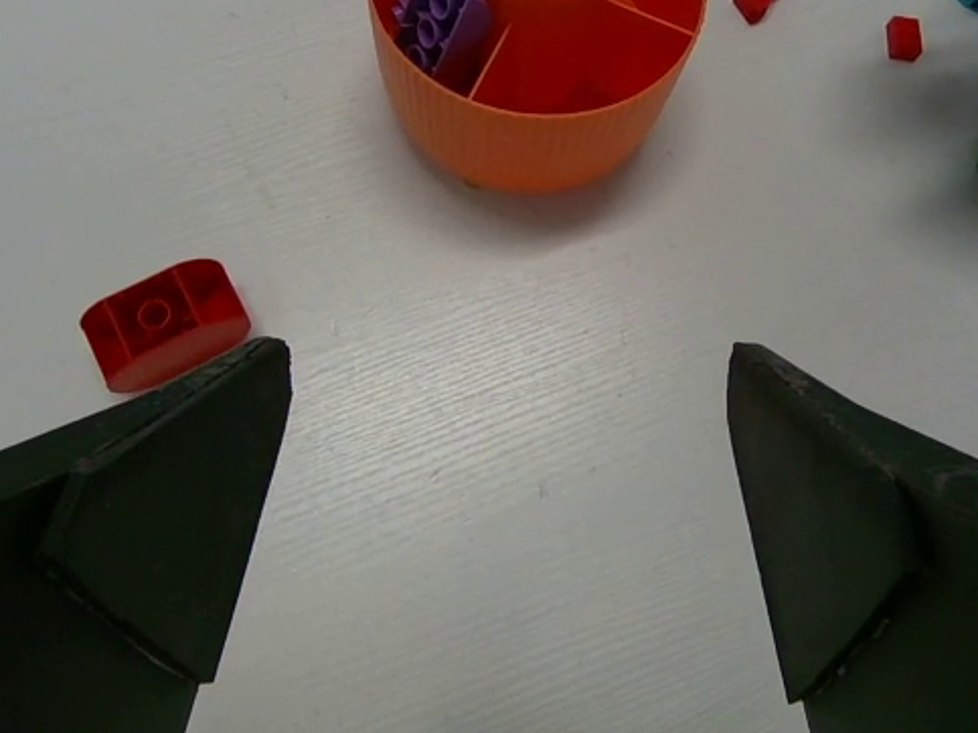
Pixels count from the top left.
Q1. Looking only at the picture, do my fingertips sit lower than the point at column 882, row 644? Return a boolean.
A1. false

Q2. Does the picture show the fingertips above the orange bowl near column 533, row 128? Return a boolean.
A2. false

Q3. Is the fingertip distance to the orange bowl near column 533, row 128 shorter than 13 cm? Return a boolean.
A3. false

